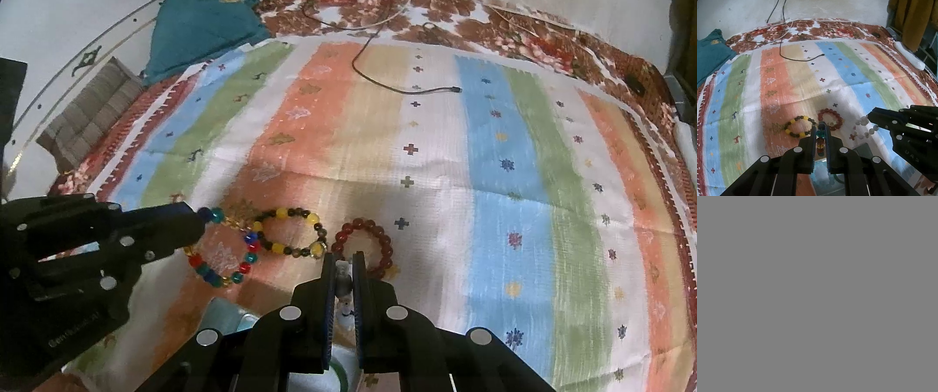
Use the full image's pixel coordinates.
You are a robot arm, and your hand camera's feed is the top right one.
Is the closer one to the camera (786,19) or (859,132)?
(859,132)

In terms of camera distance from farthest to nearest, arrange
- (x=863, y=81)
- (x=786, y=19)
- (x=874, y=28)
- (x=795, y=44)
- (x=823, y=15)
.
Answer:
(x=874, y=28) > (x=823, y=15) > (x=786, y=19) > (x=795, y=44) > (x=863, y=81)

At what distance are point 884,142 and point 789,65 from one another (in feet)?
1.501

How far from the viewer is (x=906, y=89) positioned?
1.418 ft

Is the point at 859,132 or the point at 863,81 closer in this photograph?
the point at 859,132

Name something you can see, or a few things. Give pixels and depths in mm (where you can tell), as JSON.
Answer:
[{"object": "teal cushion", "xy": [705, 58]}, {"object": "striped cloth", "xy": [853, 75], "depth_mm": 426}, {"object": "yellow-and-dark bead bracelet", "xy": [799, 127]}, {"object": "red bead bracelet", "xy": [830, 118]}, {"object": "multicoloured bead bracelet", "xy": [820, 137]}, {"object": "black cable", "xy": [801, 60]}]

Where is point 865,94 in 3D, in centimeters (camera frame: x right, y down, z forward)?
(17.8, -1.4, 37.0)

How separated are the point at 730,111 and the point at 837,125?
359 millimetres

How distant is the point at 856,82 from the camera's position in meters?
0.401

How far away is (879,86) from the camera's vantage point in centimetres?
40.7

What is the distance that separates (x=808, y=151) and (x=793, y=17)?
0.983 m

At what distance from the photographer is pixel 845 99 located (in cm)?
34.9

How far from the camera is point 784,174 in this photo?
0.156 ft

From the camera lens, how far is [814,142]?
0.088 metres

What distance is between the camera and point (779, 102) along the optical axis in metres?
0.322

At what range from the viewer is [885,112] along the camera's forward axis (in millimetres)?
129

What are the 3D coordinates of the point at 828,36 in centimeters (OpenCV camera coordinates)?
(7.5, -45.0, 68.2)

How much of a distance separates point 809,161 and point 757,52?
62.7cm
